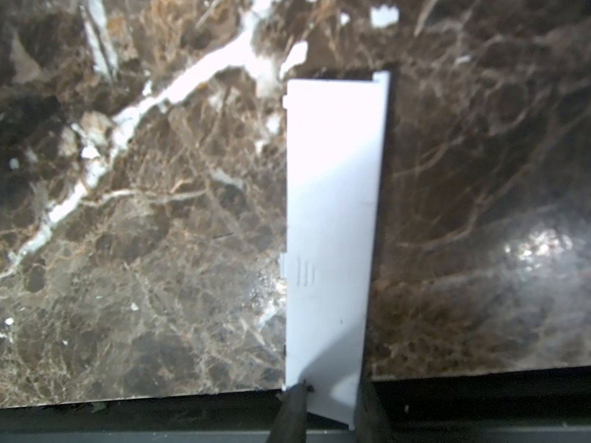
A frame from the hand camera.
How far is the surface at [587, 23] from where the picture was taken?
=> Estimated at 54 mm.
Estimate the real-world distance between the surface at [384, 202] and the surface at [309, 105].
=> roughly 31 mm
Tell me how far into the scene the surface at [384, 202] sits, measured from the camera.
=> Looks like 78 mm.
